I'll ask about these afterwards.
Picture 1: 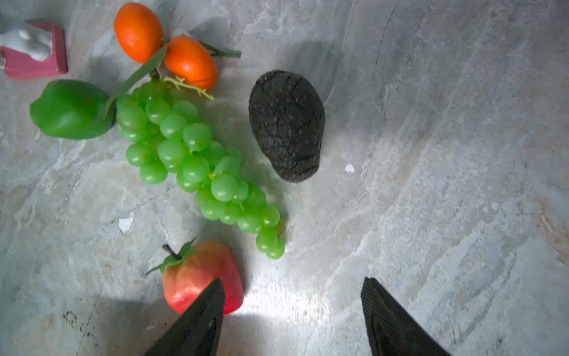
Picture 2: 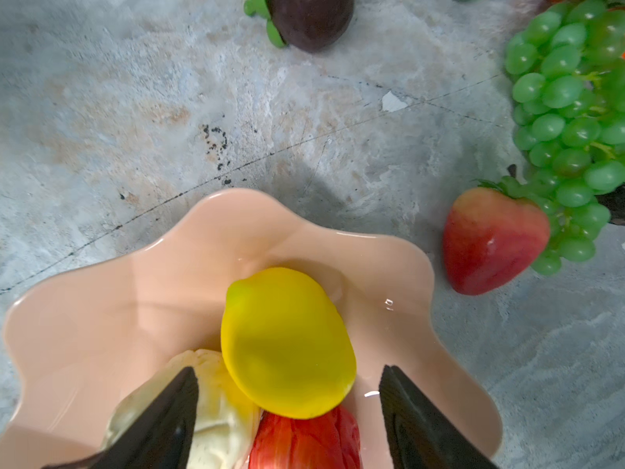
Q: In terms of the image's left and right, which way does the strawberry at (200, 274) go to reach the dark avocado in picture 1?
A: Right.
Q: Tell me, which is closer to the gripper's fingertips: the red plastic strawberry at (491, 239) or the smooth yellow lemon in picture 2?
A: The smooth yellow lemon.
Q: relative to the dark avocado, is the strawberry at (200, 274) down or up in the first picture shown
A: Down.
